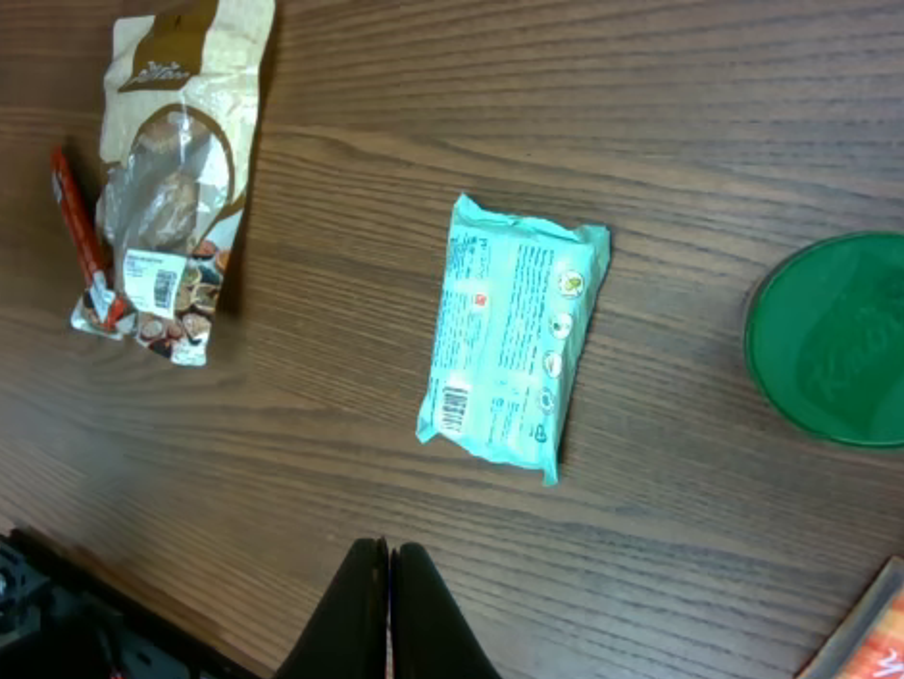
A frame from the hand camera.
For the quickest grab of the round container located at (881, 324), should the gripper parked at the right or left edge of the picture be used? right
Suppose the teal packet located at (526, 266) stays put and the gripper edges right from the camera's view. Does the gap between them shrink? yes
